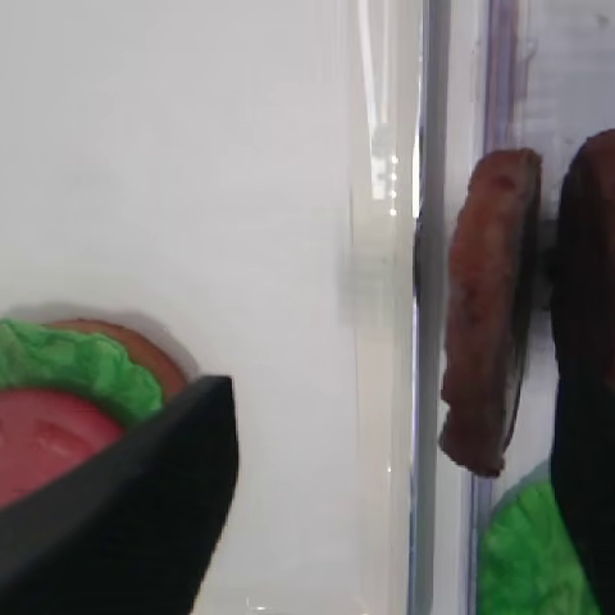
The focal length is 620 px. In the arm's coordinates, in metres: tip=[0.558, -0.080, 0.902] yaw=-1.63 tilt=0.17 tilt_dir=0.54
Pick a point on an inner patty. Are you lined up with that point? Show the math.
Inner patty: at (491, 309)
Spot straight below the gripper: (422, 285)
Gap right in the image: about 0.020 m
Gap up in the image: about 0.015 m (measured parallel to the ground, though from here the point appears below the landing spot)
Image right, in the arm's axes = (cos(yaw), sin(yaw)) = (cos(-1.63), sin(-1.63)) = (-0.059, -0.998)
Image up, in the arm's axes = (-sin(yaw), cos(yaw)) = (0.998, -0.059)
Move = gap right * image right + gap up * image up = 0.020 * (-0.059, -0.998) + 0.015 * (0.998, -0.059) = (0.014, -0.021) m
Target = tip + move = (0.558, -0.080) + (0.014, -0.021) = (0.572, -0.101) m
Distance to move = sqrt(0.014^2 + (-0.021)^2) = 0.025 m
Lined up (within 0.02 m)? 0.025 >= 0.02, so no
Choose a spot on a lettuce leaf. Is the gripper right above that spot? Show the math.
Lettuce leaf: at (532, 551)
Spot straight below the gripper: (422, 285)
Gap right in the image: about 0.045 m
Gap up in the image: about -0.097 m
Image right, in the arm's axes = (cos(yaw), sin(yaw)) = (cos(-1.63), sin(-1.63)) = (-0.059, -0.998)
Image up, in the arm's axes = (-sin(yaw), cos(yaw)) = (0.998, -0.059)
Move = gap right * image right + gap up * image up = 0.045 * (-0.059, -0.998) + (-0.097) * (0.998, -0.059) = (-0.099, -0.039) m
Target = tip + move = (0.558, -0.080) + (-0.099, -0.039) = (0.459, -0.119) m
Distance to move = sqrt((-0.099)^2 + (-0.039)^2) = 0.106 m
Lined up (within 0.02 m)? 0.106 >= 0.02, so no
